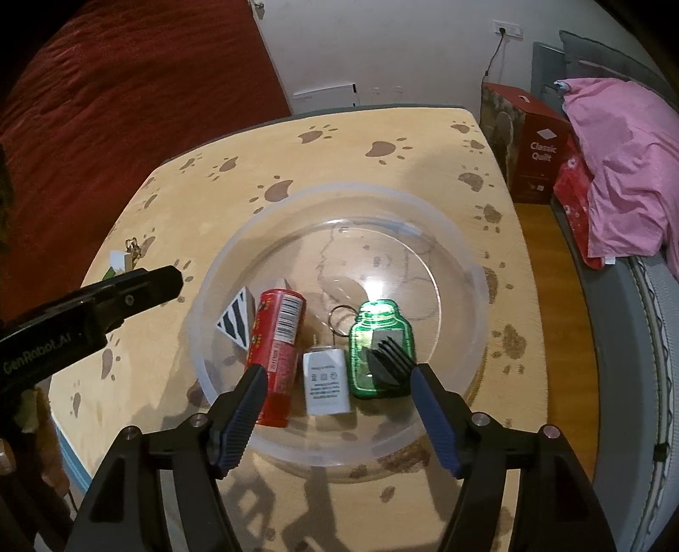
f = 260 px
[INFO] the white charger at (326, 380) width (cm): 2.8
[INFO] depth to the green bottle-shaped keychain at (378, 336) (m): 0.164
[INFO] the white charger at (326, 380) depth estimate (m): 0.159
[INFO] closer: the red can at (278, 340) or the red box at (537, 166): red can
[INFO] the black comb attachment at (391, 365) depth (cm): 14.6
